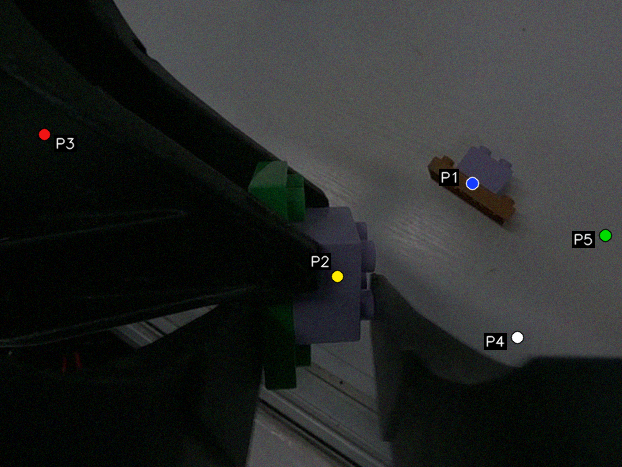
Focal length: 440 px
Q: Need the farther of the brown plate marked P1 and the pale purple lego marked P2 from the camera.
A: brown plate
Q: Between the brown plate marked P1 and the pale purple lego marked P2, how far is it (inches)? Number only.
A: 7.6
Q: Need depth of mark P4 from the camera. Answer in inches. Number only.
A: 11.3
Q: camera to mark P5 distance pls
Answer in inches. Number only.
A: 10.8
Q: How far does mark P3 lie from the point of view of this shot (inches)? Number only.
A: 3.8
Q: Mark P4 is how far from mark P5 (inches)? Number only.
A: 3.5
